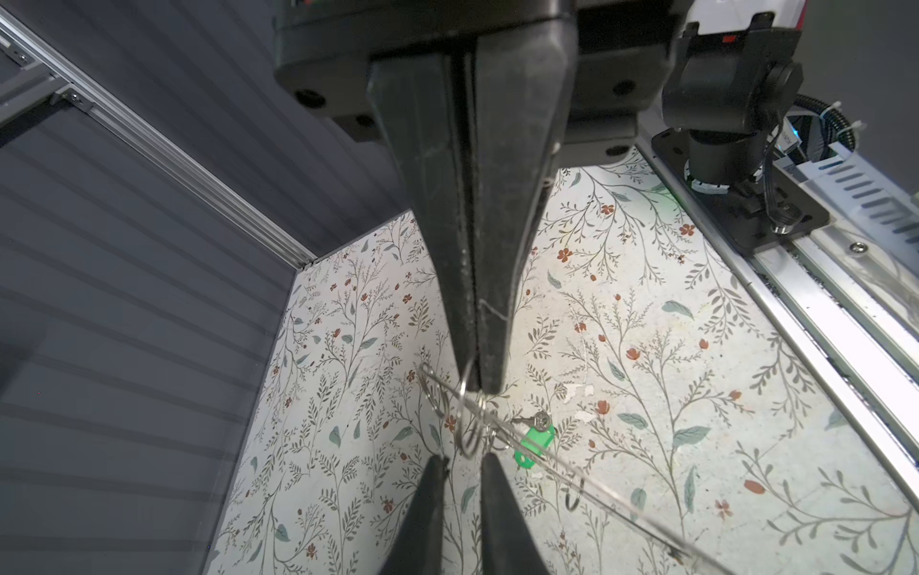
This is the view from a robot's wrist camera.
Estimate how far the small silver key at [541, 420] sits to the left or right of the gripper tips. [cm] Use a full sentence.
To line the gripper up with the small silver key at [541, 420], it needs to move 8.3 cm right.
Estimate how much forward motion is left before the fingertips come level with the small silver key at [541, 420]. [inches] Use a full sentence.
To be level with the small silver key at [541, 420], the gripper must still advance 6.6 in.
